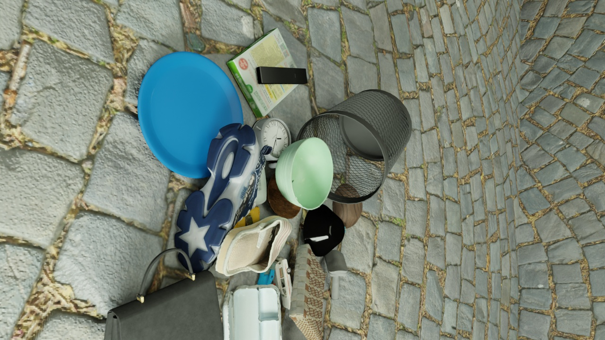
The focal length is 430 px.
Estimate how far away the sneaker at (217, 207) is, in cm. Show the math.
Opposite edges: (254, 132), (193, 272)
Physical size across the view ≈ 27.6 cm
Size in pixels = √((254 − 193)² + (272 − 132)²) = 153 px
Depth = focal length × physical size / size in pixels = 430 × 27.6 / 153 = 77.6 cm
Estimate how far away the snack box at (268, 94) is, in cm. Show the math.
Opposite edges: (250, 44), (281, 100)
Physical size across the view ≈ 13.8 cm
Size in pixels = √((281 − 250)² + (100 − 44)²) = 64 px
Depth = focal length × physical size / size in pixels = 430 × 13.8 / 64 = 92.7 cm
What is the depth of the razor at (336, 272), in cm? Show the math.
Opposite edges: (330, 250), (338, 298)
Physical size across the view ≈ 11.7 cm
Size in pixels = √((338 − 330)² + (298 − 250)²) = 49 px
Depth = focal length × physical size / size in pixels = 430 × 11.7 / 49 = 102.7 cm
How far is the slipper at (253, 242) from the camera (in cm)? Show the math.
Opposite edges: (216, 257), (291, 231)
Physical size across the view ≈ 14.7 cm
Size in pixels = √((291 − 216)² + (257 − 231)²) = 79 px
Depth = focal length × physical size / size in pixels = 430 × 14.7 / 79 = 80.0 cm
